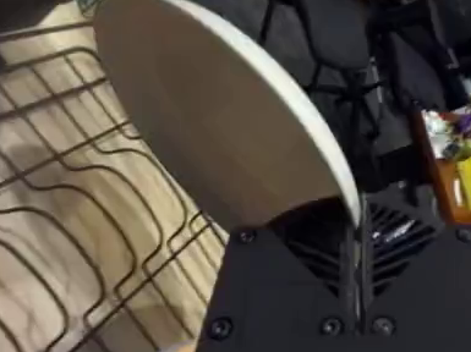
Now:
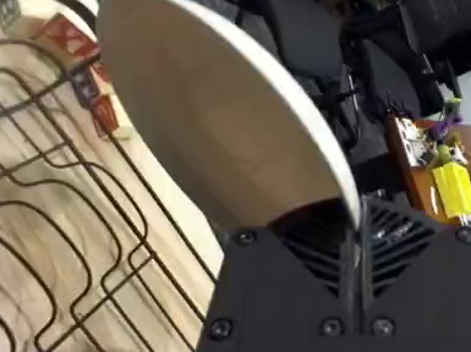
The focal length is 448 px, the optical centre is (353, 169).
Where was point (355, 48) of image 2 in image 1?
[381, 40]
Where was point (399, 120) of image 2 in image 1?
[426, 112]
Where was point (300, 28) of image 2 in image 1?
[329, 20]
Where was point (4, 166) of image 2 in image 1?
[84, 136]
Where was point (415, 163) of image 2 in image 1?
[440, 155]
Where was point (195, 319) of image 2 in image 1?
hidden
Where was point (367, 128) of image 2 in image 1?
[391, 120]
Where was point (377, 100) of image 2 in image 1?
[403, 92]
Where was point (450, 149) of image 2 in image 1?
out of view
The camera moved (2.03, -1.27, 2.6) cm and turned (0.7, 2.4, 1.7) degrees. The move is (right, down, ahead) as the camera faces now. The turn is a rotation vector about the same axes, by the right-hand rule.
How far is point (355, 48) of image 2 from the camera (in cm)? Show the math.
In image 1: (381, 40)
Lens distortion: small
With the camera's turn undone = (381, 40) rotated by (-0.7, -2.4, -1.7) degrees = (358, 46)
Parallax in x = 358 - 355 = 3 px, too small to triangulate
Depth ~ 209.9 cm
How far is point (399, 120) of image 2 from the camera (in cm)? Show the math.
In image 1: (426, 112)
Lens distortion: small
With the camera's turn undone = (426, 112) rotated by (-0.7, -2.4, -1.7) degrees = (405, 116)
Parallax in x = 405 - 399 = 6 px, too small to triangulate
Depth ~ 133.4 cm
